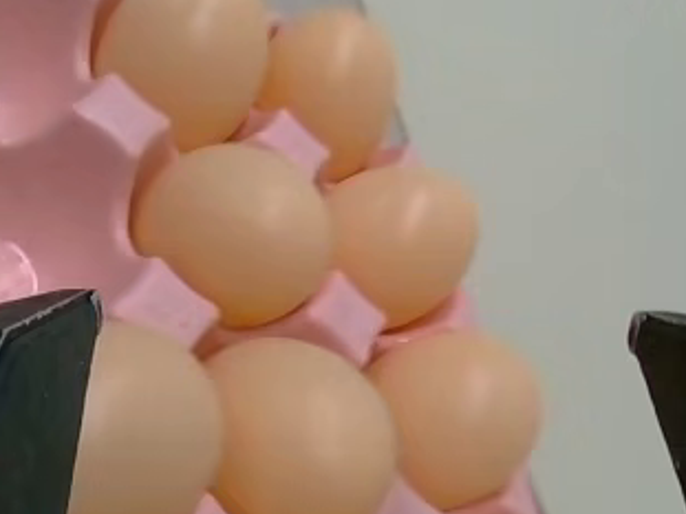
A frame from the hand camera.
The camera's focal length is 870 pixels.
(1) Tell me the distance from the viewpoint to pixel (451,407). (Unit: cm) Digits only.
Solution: 18.8
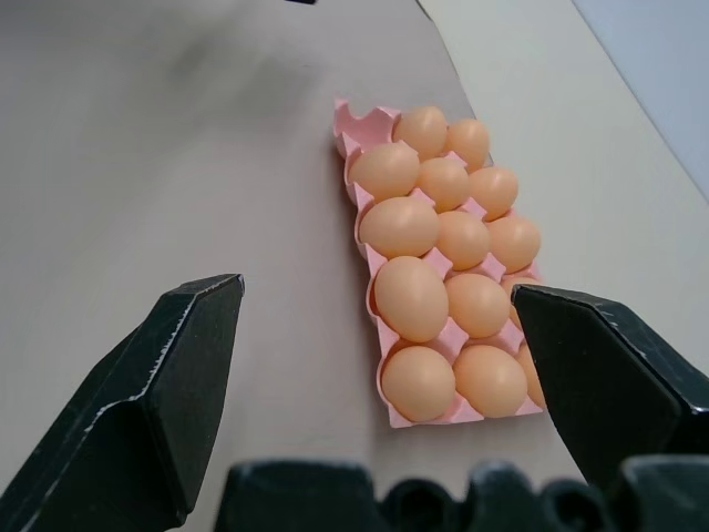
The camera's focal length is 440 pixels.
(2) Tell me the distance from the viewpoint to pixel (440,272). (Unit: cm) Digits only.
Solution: 26.5
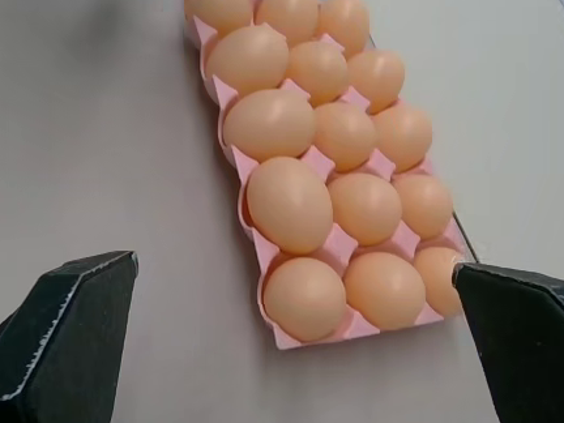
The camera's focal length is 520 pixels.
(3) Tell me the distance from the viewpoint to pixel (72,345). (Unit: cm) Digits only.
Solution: 6.6
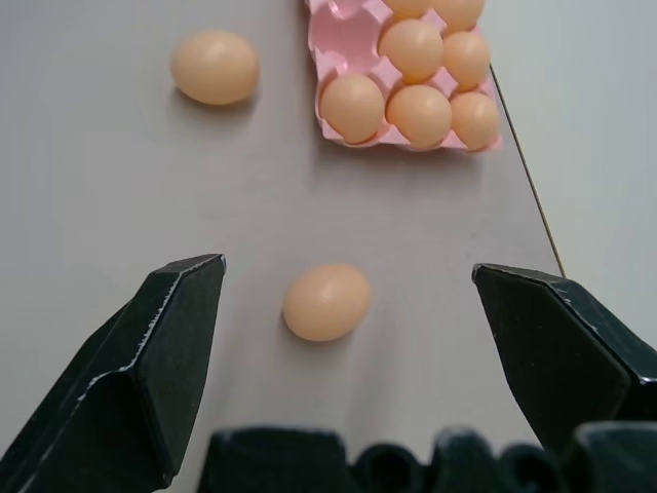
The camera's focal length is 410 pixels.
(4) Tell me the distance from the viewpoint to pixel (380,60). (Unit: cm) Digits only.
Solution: 25.6
